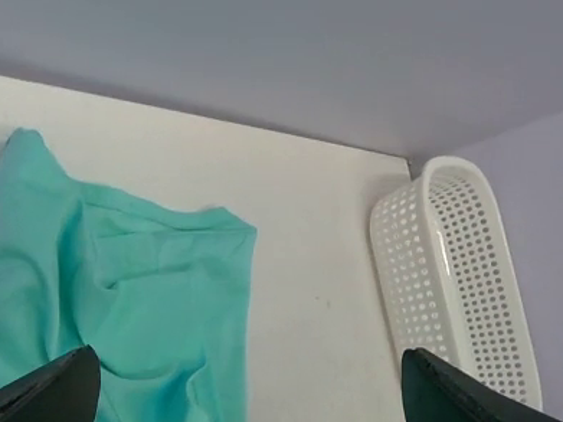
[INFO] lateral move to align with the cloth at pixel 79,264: left: 10.4 cm
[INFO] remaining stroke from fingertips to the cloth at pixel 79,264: 13.1 cm
